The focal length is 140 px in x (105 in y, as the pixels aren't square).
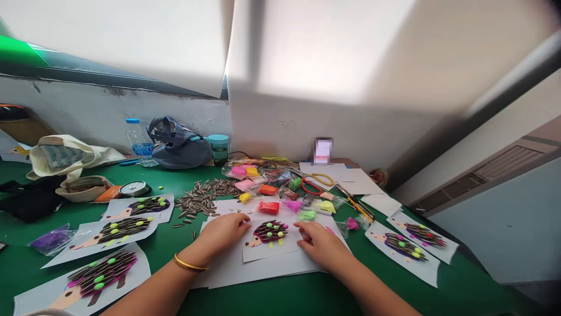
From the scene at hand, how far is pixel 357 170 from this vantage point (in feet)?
2.054

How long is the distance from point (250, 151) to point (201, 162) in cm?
22.1

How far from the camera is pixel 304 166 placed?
0.659 metres

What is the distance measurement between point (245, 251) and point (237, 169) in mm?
314

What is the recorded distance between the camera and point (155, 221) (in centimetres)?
35.6

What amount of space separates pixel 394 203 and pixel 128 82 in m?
0.999

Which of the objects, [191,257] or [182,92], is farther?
[182,92]

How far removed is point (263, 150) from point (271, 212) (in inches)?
14.82

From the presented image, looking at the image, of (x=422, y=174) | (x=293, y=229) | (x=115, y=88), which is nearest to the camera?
(x=293, y=229)

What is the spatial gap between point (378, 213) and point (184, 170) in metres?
0.733

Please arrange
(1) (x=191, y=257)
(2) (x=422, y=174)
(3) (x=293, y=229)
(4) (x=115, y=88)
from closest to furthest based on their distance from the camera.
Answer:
1. (1) (x=191, y=257)
2. (3) (x=293, y=229)
3. (4) (x=115, y=88)
4. (2) (x=422, y=174)

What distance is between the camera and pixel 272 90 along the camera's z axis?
0.474 m

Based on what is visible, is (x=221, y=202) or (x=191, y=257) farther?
(x=221, y=202)

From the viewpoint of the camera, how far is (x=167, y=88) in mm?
440

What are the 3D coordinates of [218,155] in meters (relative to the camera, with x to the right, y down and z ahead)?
(-0.230, -0.028, 0.567)

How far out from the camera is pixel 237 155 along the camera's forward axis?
0.660 m

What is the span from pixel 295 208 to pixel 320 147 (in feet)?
1.220

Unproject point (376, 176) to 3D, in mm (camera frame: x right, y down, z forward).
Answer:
(604, 124, 834)

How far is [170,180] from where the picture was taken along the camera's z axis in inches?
19.09

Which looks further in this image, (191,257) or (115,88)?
(115,88)

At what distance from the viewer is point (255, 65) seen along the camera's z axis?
16.31 inches

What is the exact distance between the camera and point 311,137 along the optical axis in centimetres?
62.6

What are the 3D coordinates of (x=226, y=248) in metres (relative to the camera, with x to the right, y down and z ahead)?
(-0.091, 0.221, 0.263)
